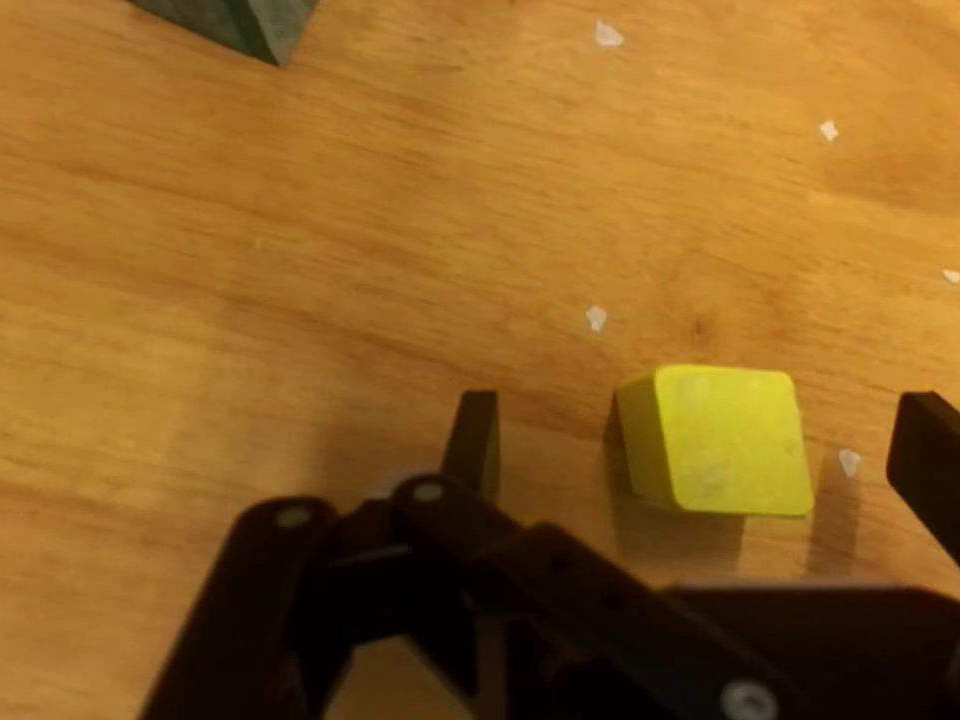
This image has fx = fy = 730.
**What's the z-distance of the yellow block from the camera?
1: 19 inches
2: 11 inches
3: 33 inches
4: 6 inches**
4

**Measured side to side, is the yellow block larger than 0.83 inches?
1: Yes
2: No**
1

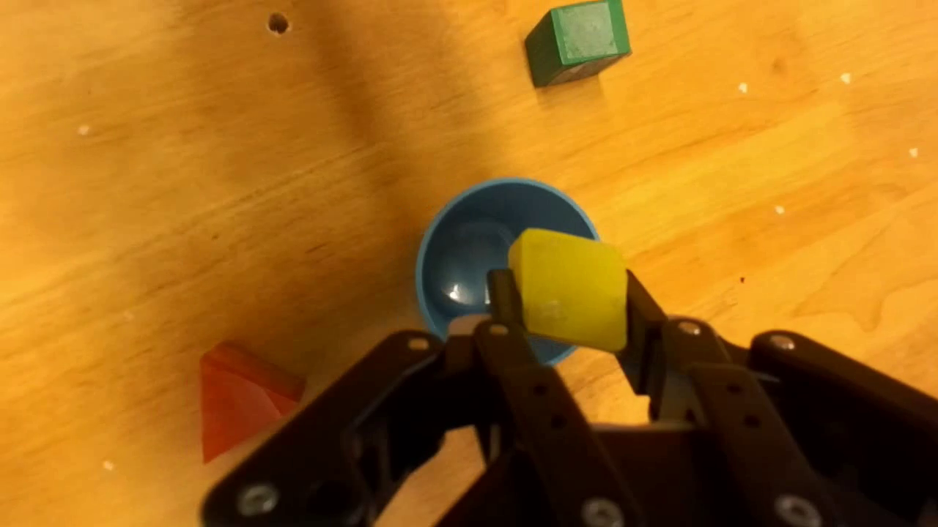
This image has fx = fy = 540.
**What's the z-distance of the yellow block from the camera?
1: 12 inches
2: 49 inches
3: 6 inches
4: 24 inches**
3

